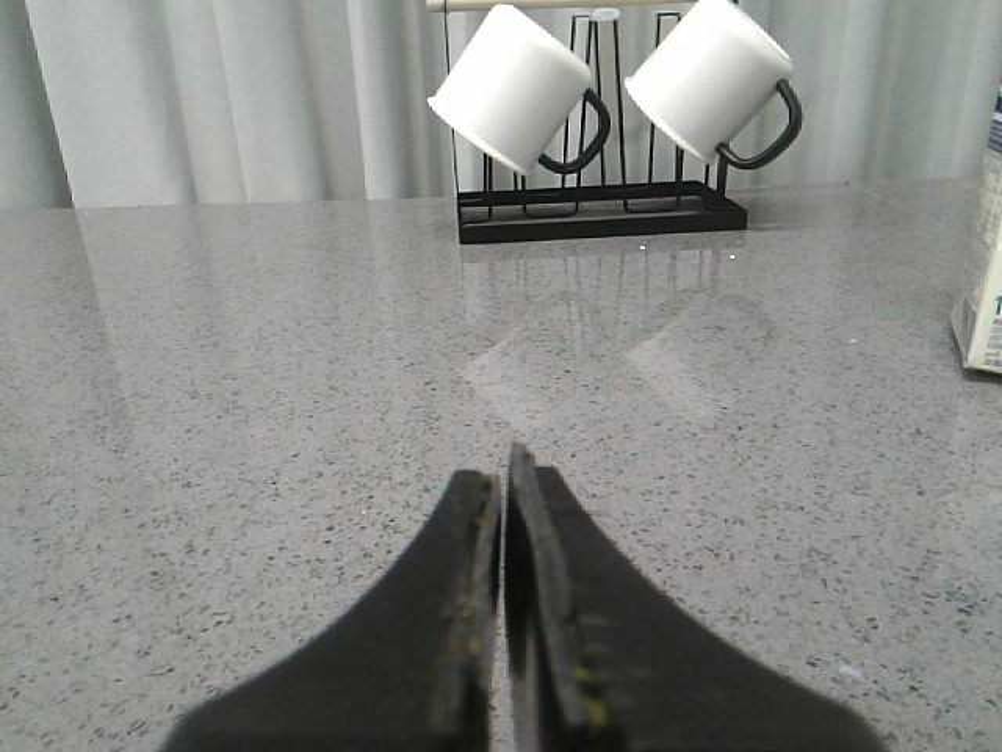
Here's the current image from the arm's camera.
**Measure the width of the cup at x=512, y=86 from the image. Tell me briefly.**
Maybe 86 mm.

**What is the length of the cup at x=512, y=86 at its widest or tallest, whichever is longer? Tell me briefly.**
around 122 mm

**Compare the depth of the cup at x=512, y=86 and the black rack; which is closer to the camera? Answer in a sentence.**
The cup is closest.

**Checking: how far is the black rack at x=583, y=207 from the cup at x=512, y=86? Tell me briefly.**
Roughly 195 mm.

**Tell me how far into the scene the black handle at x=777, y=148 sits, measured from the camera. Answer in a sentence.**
It's roughly 545 mm from the lens.

